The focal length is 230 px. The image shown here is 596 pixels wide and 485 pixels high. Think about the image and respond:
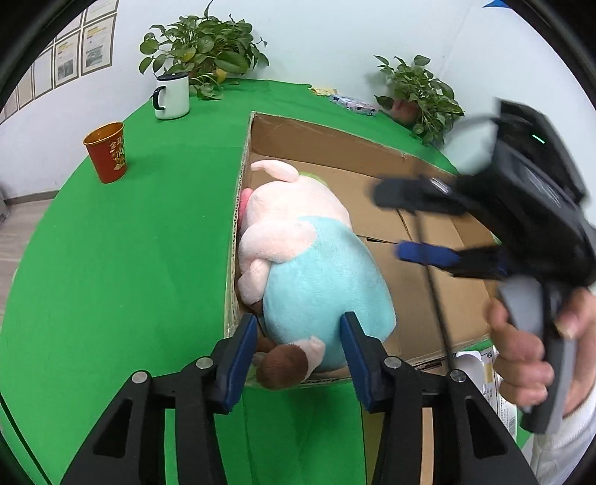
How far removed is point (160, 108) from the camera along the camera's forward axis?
371 mm

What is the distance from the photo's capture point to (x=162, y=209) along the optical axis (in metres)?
0.248

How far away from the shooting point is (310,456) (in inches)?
5.64

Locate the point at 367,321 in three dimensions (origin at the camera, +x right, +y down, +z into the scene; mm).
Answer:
(40, 37, 128)

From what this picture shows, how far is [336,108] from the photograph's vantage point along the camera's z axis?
632 millimetres

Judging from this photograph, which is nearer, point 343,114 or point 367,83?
point 343,114

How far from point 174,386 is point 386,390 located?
7.4cm

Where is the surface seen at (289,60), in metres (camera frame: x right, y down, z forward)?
(-0.042, -0.885, 0.753)

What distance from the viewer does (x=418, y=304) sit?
252 mm

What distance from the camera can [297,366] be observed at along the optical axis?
0.105 metres

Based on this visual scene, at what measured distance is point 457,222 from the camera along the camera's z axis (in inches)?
15.12

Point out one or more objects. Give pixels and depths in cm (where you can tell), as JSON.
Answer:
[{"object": "open cardboard box", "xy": [440, 224], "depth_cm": 36.9}, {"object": "red cup", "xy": [107, 151]}, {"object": "pink plush pig", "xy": [309, 261], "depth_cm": 13.2}, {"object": "green cloth table", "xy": [130, 261], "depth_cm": 19.9}, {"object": "white mug", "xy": [172, 96], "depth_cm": 37.4}]

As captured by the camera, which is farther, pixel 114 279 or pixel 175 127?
pixel 175 127

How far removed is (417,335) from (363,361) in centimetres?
19.1

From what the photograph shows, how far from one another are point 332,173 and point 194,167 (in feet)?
0.716

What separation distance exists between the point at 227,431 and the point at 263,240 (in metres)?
0.156

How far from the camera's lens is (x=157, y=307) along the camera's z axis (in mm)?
184

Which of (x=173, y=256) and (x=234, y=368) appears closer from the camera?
(x=234, y=368)
